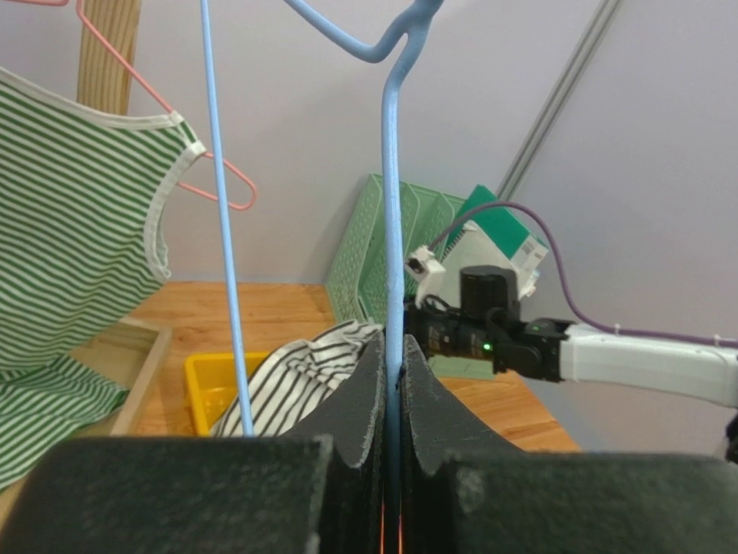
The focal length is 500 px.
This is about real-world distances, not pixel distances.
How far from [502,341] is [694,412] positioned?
1.574 ft

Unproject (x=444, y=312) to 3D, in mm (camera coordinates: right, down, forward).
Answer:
(102, 48, 660)

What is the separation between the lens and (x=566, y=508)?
1.19 inches

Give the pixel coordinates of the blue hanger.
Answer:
(393, 231)

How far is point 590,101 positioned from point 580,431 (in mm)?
676

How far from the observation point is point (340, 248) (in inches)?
41.17

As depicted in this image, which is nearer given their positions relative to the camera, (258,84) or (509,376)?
(258,84)

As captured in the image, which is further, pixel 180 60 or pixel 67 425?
pixel 180 60

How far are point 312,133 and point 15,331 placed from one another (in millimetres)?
532

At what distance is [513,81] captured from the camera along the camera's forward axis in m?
0.995

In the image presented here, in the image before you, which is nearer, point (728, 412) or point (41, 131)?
point (41, 131)

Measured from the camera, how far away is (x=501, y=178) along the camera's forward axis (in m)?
1.141

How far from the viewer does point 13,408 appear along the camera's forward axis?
0.600 meters

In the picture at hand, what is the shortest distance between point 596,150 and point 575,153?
4.9cm

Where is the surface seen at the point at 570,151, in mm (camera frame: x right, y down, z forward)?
(432, -267, 1043)

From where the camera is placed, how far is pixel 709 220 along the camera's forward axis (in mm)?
815

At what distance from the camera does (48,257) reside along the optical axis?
52.5cm

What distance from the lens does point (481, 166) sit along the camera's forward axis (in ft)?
3.584
